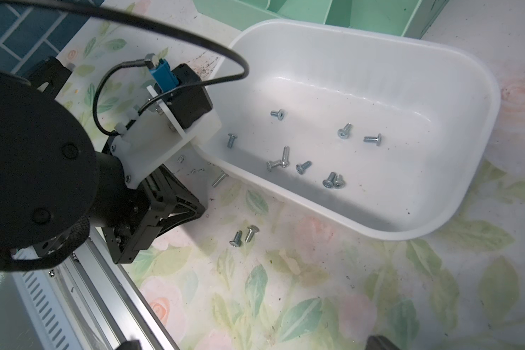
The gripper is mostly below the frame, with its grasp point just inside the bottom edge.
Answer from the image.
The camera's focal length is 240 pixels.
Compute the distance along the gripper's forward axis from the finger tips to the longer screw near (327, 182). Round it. 7 inches
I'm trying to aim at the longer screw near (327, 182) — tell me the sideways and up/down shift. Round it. right by 3 inches, up by 0 inches
